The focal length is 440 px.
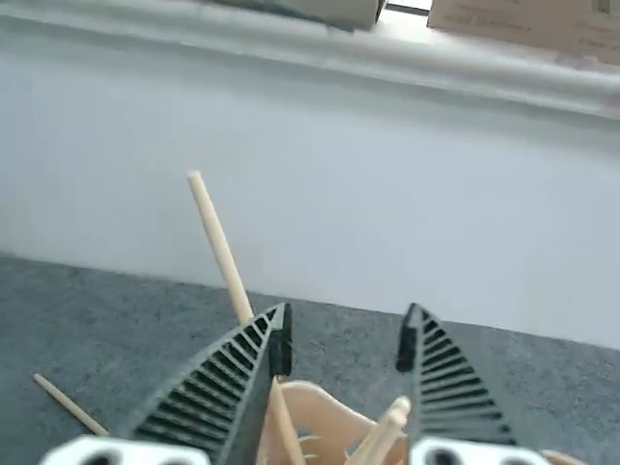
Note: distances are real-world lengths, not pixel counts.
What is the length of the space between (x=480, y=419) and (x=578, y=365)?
0.481 meters

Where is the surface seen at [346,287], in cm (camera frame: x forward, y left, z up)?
(50.2, -4.6, -6.7)

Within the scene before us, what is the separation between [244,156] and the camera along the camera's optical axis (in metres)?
0.432

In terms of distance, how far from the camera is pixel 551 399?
1.409ft

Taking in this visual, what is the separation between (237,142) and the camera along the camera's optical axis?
1.395 ft

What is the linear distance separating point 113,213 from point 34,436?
0.223 meters

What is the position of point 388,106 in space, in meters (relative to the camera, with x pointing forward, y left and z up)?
(0.400, -0.075, 0.110)

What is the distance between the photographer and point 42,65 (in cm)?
40.3

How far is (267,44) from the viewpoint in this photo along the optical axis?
337mm

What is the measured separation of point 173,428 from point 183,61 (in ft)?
1.213

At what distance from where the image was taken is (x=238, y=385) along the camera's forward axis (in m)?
0.097

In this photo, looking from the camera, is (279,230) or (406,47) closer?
(406,47)

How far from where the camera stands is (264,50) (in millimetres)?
344

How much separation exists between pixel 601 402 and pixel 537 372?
0.061m

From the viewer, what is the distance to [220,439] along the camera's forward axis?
0.082m

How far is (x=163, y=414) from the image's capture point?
0.275ft

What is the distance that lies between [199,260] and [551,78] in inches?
14.81

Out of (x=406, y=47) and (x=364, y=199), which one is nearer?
(x=406, y=47)

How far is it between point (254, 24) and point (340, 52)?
0.068 metres

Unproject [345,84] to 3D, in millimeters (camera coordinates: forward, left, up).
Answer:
(394, -35, 128)
